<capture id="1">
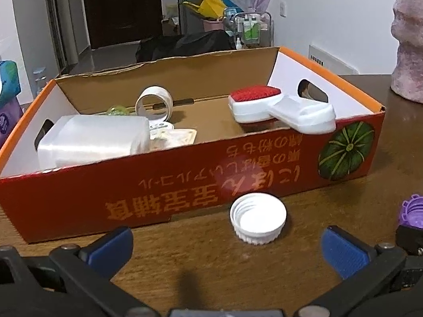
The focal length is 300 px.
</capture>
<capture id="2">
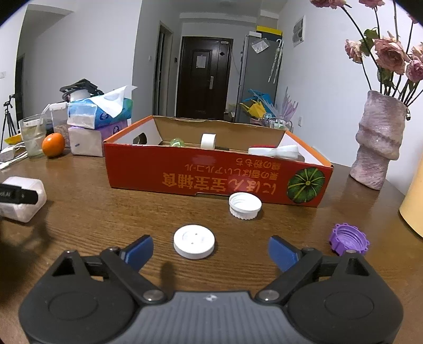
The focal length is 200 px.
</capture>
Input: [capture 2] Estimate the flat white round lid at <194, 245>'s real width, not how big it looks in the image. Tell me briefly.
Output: 1.6 in wide.
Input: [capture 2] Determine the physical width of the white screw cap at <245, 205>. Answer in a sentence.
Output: That'd be about 1.6 in.
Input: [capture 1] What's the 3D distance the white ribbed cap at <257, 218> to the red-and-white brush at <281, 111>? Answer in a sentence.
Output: I get 3.2 in.
